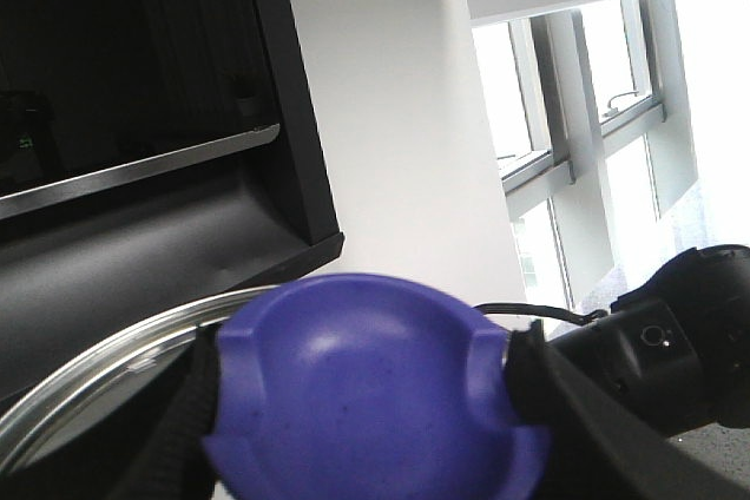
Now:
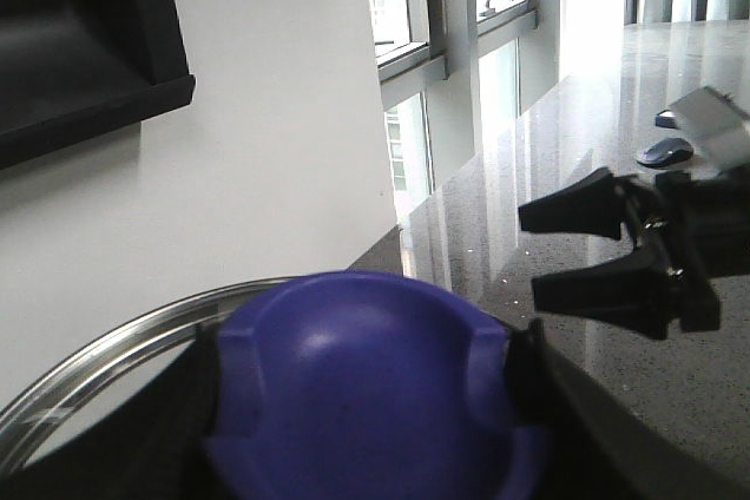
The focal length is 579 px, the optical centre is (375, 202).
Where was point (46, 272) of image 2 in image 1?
hidden
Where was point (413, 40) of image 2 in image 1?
[534, 149]
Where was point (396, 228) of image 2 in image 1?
hidden
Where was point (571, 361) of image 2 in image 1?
on the gripper
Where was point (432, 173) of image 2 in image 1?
[568, 285]
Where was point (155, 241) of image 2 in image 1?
hidden
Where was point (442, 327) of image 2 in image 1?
moved
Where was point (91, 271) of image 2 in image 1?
hidden
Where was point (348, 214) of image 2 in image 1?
hidden
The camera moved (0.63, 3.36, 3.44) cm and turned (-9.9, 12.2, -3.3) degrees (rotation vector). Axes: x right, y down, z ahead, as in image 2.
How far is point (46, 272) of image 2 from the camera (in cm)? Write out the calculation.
Match in image 1: hidden, so can't triangulate
Estimated depth ≈ 43.8 cm
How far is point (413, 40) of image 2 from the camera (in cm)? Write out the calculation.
Match in image 1: (534, 149)
Lens distortion: small
Without the rotation = (534, 149) rotated by (9.9, -12.2, 3.3) degrees = (415, 55)
Disparity in y = 55 - 40 = 15 px
Pixels from centre = 55 - 202 = -147 px
Depth = (focal length · move down - pixels from centre · move ahead) / disparity = (579 · 3.36 - (-147) · 3.44) / 15 = (1945.44 - (-505.68)) / 15 = 2451.12 / 15 = 163.4 cm
